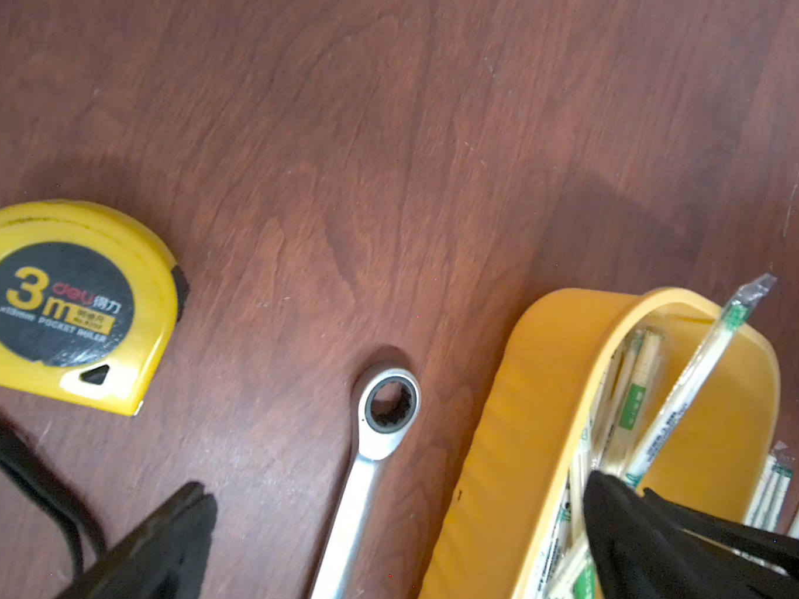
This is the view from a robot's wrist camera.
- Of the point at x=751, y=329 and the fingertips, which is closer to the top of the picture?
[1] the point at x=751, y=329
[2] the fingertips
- 1
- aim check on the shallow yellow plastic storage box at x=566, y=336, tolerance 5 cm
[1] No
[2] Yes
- 1
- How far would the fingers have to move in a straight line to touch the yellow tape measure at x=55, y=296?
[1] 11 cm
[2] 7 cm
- 1
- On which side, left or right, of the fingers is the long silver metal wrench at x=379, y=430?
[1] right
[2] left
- 2
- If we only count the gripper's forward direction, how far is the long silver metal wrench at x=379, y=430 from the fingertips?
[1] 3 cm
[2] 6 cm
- 2
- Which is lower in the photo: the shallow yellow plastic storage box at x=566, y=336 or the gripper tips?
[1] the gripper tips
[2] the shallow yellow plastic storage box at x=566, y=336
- 1
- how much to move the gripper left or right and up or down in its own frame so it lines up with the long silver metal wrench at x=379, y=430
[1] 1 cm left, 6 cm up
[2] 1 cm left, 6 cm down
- 2
